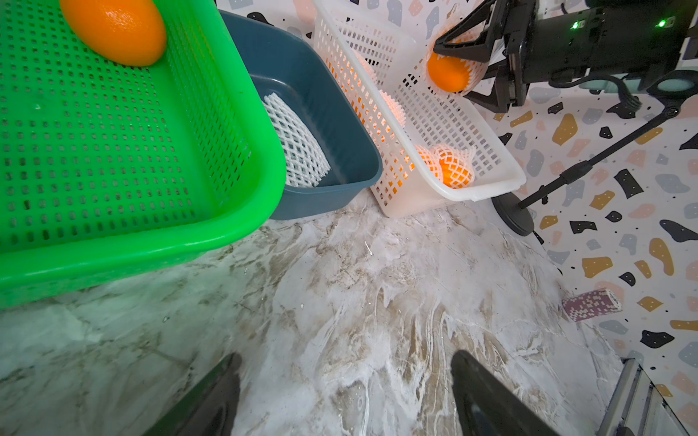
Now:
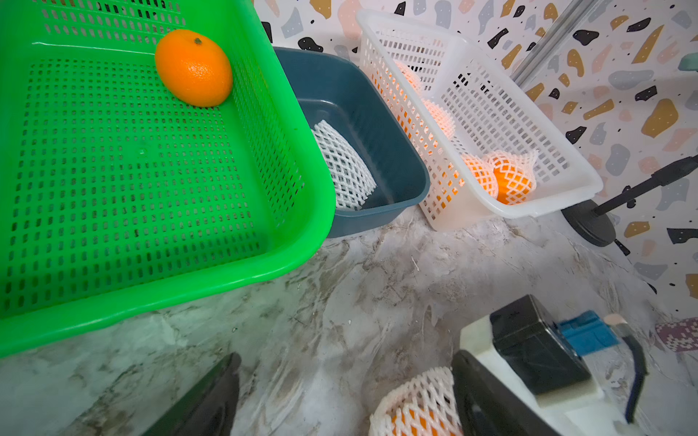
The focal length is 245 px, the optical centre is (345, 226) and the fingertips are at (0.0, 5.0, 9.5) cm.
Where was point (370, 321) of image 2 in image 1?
[323, 304]
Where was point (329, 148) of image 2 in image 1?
[281, 123]
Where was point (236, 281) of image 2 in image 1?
[165, 248]
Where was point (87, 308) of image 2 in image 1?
out of view
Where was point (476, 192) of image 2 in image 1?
[425, 175]
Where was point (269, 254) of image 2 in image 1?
[207, 222]
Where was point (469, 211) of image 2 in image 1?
[418, 195]
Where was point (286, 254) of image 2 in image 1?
[228, 222]
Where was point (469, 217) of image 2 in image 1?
[418, 203]
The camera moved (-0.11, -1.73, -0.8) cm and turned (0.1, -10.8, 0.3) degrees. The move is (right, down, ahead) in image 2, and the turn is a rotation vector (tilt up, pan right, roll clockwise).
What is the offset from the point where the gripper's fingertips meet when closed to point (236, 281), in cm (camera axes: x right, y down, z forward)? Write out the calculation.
Same point in image 1: (165, 248)
Lens distortion: small
With the camera's turn undone = (165, 248) rotated by (-0.1, 10.8, -0.3) degrees = (228, 247)
Shift in y = 247 - 281 = -34 px
Pixels from centre = 247 - 226 = 21 px
Depth = (focal length * move down - pixels from centre * move ahead) / shift = (245 * (-1.73) - 21 * (-0.8)) / (-34) = (-423.85 - (-16.8)) / (-34) = -407.05 / (-34) = 12.0 cm
Right of the camera ≈ -5.3 cm
Down from the camera ≈ 2.5 cm
Offset = (right, down, depth) - fingertips = (-5.3, 2.5, 12.0) - (0.0, 5.0, 9.5) = (-5.3, -2.5, 2.5) cm
If I closed now, would that point be between the fingertips? no
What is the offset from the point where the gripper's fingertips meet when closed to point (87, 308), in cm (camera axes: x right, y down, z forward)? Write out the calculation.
Same point in image 1: out of view, so can't triangulate
Depth by eye ≈ 10.8 cm
Right of the camera ≈ -11.4 cm
Down from the camera ≈ 3.4 cm
Offset = (right, down, depth) - fingertips = (-11.4, 3.4, 10.8) - (0.0, 5.0, 9.5) = (-11.4, -1.6, 1.3) cm
If I closed now, would that point be between the fingertips? no
